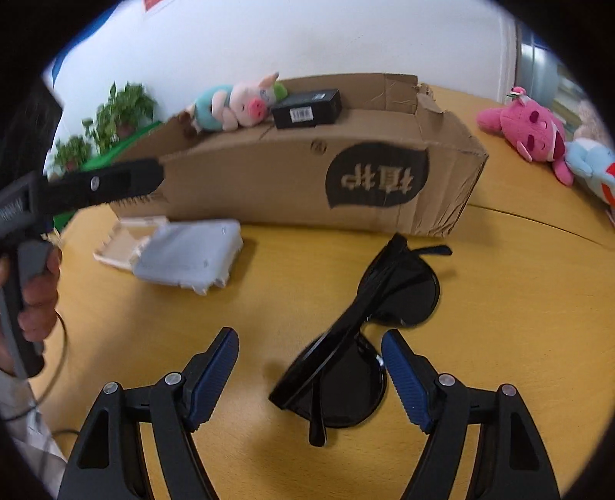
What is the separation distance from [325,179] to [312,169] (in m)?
0.011

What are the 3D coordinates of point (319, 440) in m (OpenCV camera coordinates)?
(0.006, 0.096, 0.103)

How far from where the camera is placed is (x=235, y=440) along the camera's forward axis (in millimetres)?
108

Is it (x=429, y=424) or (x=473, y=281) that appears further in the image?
(x=473, y=281)

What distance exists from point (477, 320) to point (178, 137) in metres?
0.516

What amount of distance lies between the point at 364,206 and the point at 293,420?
147mm

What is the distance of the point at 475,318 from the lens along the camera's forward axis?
0.426ft

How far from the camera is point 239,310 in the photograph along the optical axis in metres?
0.164

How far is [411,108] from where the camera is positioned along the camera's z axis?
335 millimetres

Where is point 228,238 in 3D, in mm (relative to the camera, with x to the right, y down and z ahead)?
(-63, -22, 179)

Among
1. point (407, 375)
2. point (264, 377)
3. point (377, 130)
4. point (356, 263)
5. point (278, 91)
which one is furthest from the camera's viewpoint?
point (278, 91)

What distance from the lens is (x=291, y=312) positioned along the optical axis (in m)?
0.157

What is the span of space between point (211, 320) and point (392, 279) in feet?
0.432

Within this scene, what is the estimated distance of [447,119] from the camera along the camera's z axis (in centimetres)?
17.0

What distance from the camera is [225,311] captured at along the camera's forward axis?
0.164 m

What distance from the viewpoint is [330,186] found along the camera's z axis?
0.505 ft

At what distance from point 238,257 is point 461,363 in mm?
187

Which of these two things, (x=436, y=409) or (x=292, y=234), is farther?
(x=292, y=234)

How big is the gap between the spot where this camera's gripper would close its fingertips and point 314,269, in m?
0.056

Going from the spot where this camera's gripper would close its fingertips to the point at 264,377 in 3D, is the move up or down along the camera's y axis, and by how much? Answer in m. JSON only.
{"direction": "down", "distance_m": 0.033}

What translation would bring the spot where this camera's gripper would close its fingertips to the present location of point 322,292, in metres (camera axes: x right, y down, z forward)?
(0.008, -0.018, 0.034)

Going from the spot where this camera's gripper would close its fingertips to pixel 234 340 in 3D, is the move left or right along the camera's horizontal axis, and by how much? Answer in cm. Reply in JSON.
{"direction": "left", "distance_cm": 3.7}

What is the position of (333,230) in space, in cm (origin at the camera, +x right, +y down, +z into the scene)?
(2.1, -3.0, 19.6)

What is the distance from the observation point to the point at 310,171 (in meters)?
0.146

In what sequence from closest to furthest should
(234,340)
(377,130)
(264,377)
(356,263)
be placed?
(234,340) < (264,377) < (356,263) < (377,130)

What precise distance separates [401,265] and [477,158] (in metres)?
0.089
